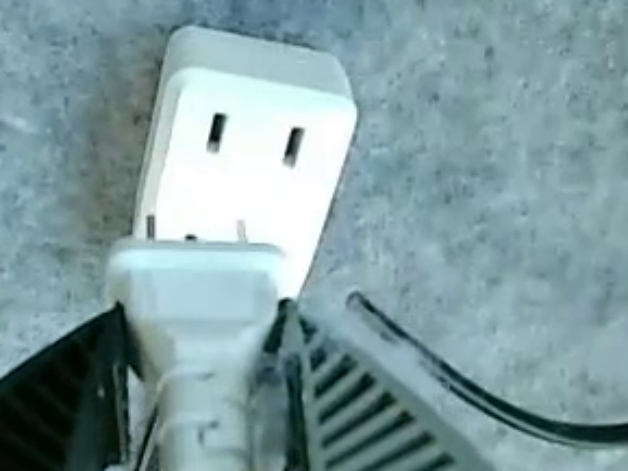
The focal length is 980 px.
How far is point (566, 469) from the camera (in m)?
0.209
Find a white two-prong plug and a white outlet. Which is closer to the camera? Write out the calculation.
White two-prong plug: at (196, 315), depth ≈ 12.5 cm
White outlet: at (253, 131), depth ≈ 14.9 cm
Depths: 12.5 < 14.9
Closer to the camera: white two-prong plug
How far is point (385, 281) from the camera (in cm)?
18.6
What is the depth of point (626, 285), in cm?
19.0
